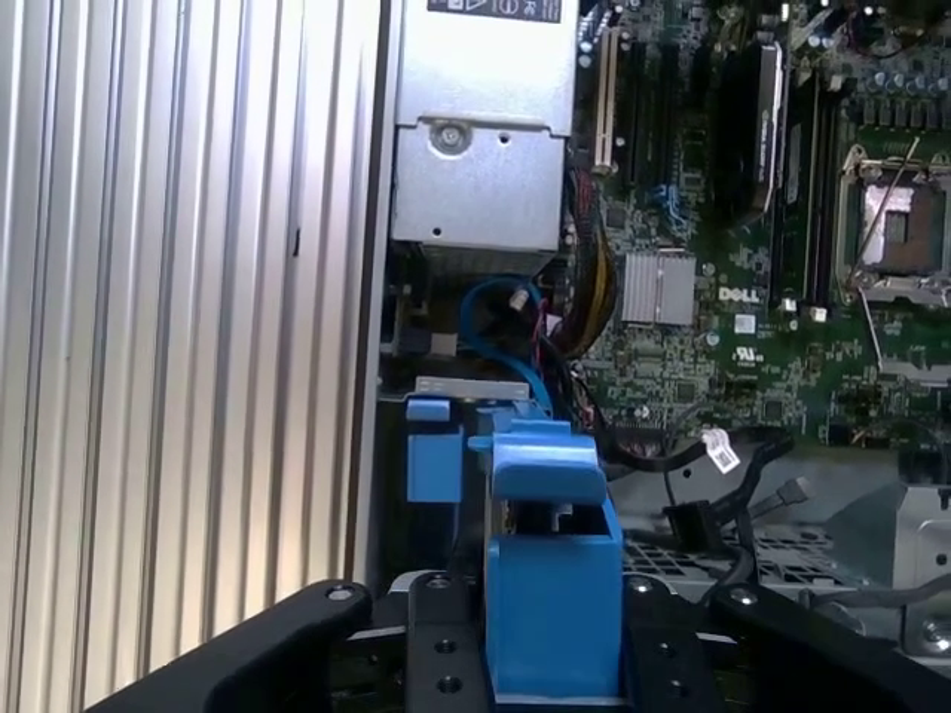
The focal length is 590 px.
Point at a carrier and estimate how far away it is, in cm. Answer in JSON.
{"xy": [550, 571], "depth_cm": 10.1}
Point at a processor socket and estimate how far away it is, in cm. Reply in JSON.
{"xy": [905, 223], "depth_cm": 37.1}
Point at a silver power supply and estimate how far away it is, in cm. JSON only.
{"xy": [483, 165], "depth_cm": 21.8}
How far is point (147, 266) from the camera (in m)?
0.381
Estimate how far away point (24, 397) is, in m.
0.380
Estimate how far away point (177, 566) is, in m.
0.385
